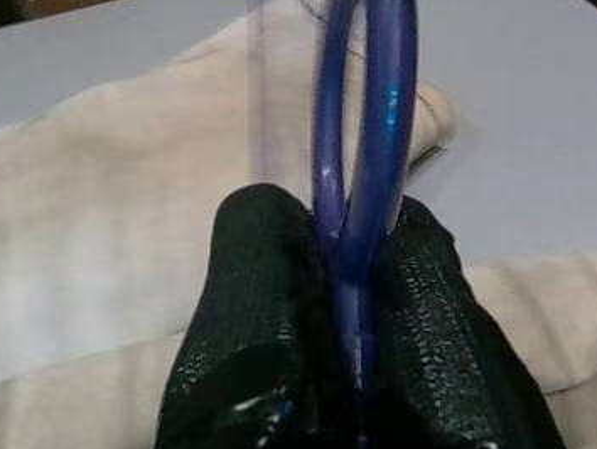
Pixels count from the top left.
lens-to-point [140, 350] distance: 20.2 cm.
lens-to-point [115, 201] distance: 30.6 cm.
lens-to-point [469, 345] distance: 6.5 cm.
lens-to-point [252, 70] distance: 40.4 cm.
